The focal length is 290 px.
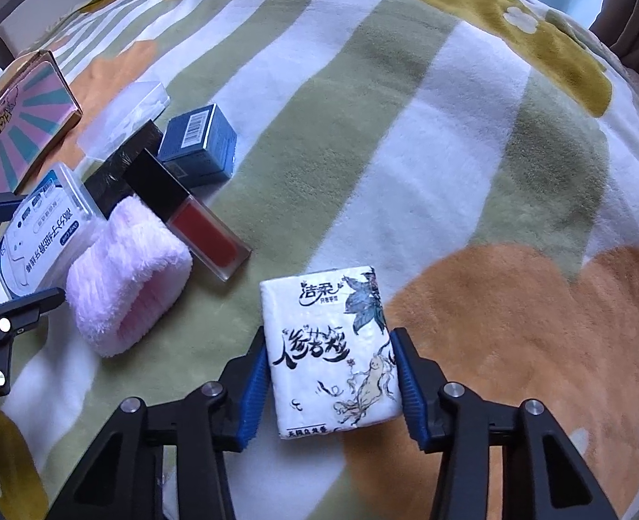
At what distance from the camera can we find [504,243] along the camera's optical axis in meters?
0.12

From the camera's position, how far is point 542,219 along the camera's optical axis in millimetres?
118

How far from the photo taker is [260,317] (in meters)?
0.13

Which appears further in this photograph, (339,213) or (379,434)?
(339,213)

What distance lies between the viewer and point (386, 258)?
0.13m

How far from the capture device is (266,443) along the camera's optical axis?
10.6 cm

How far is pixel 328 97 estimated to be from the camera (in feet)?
0.54

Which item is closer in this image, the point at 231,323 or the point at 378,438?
the point at 378,438

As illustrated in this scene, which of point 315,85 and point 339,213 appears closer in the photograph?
point 339,213

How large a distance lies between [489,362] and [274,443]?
105mm

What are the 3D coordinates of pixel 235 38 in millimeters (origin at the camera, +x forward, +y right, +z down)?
(211, -87, -222)

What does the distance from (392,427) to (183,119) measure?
8.17 inches

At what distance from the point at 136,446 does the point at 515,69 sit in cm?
27.2

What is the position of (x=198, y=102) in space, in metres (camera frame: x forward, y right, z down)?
(0.187, -0.098, -0.127)

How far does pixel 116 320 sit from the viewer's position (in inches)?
4.77

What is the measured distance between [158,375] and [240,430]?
8.2cm

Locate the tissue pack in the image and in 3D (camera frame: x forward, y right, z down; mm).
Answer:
(330, 350), at (98, 4, 33)

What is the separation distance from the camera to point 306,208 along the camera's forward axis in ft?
0.48
